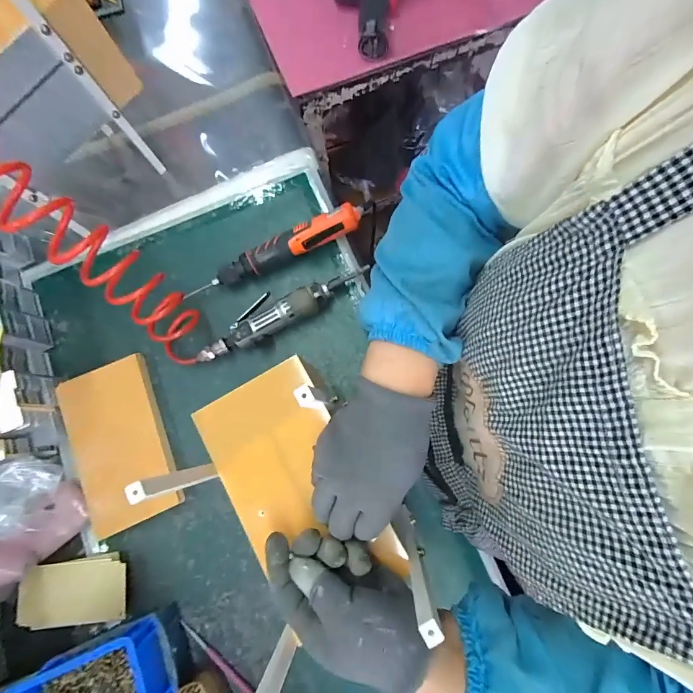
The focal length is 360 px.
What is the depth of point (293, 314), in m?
0.51
